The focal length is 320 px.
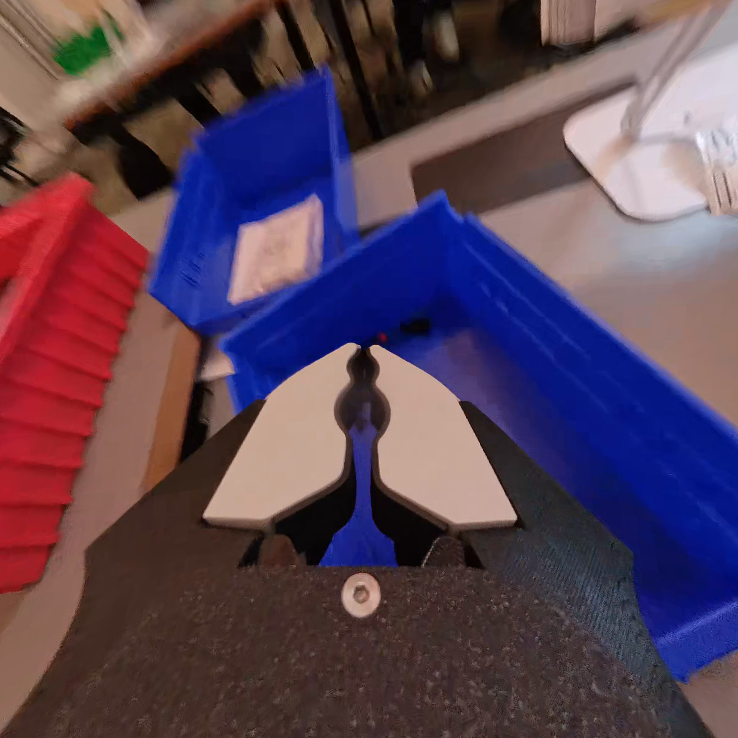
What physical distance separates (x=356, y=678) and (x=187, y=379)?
36.4cm

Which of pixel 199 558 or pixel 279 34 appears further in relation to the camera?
pixel 279 34

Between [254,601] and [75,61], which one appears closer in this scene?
[254,601]

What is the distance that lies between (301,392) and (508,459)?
0.193ft

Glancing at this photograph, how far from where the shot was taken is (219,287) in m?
0.420

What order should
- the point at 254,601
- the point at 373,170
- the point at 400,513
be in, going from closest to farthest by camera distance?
the point at 254,601
the point at 400,513
the point at 373,170

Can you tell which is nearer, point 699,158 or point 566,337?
point 566,337

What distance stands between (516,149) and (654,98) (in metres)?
0.127

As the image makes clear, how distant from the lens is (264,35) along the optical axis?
1.203m

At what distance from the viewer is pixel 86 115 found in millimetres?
1316

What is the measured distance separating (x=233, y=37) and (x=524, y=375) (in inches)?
63.57

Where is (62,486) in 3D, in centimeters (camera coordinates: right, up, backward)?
(-28.3, -10.9, -29.7)

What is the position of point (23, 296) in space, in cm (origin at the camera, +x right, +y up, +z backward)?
(-30.3, 6.4, -28.4)

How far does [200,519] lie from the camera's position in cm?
6.2

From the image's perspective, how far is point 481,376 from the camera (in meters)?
0.279

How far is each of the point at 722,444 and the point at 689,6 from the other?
0.233m

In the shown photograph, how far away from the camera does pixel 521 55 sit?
156.0 cm

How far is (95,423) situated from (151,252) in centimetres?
24.8

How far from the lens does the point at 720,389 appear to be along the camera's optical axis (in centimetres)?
22.1

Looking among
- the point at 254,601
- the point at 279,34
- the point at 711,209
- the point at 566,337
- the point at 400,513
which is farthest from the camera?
the point at 279,34

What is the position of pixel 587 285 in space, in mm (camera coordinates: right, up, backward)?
(190, 73, -283)

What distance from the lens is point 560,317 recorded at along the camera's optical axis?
0.191 meters

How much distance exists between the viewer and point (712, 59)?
0.329 meters
